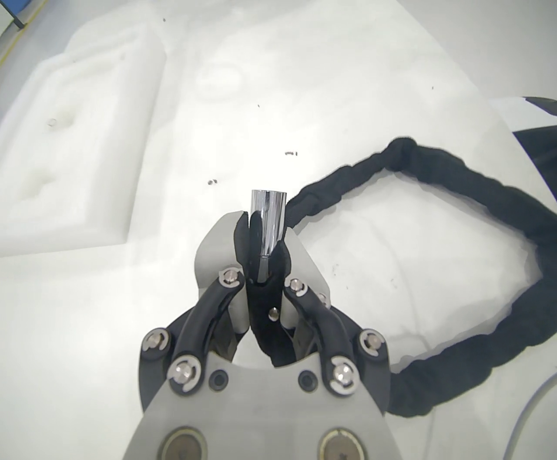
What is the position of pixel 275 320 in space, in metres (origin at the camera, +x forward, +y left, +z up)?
(0.106, -0.005, -0.045)

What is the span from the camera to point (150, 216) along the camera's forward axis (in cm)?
19.9

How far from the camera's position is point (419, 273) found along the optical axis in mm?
145

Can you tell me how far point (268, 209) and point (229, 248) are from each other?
0.100 feet

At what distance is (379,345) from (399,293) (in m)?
0.090

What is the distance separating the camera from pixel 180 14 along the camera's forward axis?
1.101ft

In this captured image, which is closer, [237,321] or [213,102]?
[237,321]

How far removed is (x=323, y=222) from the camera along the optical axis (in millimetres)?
170

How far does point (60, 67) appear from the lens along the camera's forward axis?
0.913ft

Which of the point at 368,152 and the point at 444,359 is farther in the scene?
the point at 368,152

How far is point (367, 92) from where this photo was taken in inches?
8.33

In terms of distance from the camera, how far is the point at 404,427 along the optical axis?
0.378ft

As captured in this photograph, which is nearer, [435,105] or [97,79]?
[435,105]

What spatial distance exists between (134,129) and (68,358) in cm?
22.9

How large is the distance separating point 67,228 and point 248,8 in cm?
40.4

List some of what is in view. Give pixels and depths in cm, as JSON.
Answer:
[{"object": "lock", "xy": [269, 218], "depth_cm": 11.0}]

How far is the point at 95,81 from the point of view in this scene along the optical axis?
0.250 metres

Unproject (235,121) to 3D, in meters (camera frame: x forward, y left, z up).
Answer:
(0.225, 0.034, 0.121)
